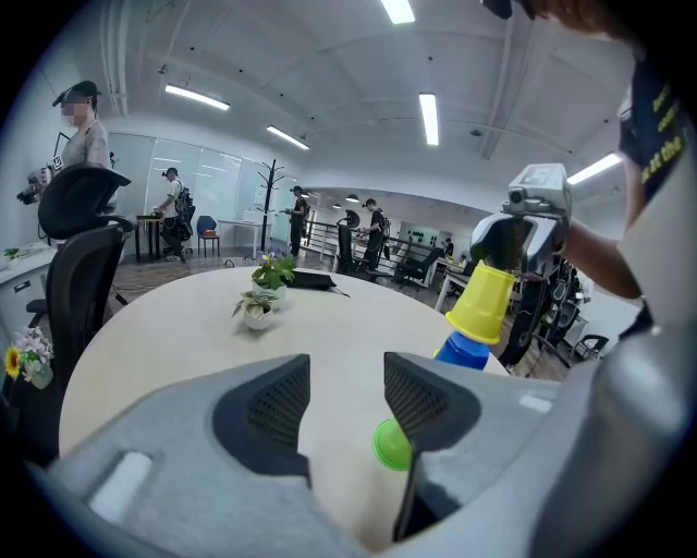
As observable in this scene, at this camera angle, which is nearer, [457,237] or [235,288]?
[235,288]

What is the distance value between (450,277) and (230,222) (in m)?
3.99

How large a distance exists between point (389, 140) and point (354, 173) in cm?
127.3

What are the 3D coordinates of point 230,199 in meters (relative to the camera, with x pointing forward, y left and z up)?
(3.367, 2.899, 1.852)

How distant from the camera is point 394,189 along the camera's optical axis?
3.73 metres

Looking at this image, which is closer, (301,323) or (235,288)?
(301,323)

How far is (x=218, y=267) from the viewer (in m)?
2.41

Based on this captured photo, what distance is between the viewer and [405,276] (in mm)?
3892

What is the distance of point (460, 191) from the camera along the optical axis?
3.05m

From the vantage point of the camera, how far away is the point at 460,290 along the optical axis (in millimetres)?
3331

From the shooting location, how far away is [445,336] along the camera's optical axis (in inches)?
17.52

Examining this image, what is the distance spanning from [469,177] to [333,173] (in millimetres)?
3560

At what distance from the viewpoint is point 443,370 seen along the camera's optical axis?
0.06 m

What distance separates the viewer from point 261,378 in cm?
6.1

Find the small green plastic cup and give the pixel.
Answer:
[391, 446]

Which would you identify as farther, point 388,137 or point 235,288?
point 388,137

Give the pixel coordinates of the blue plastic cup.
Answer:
(467, 352)

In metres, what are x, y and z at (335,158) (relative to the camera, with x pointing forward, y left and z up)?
(4.207, 0.337, 3.383)

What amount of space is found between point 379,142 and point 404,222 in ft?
7.61
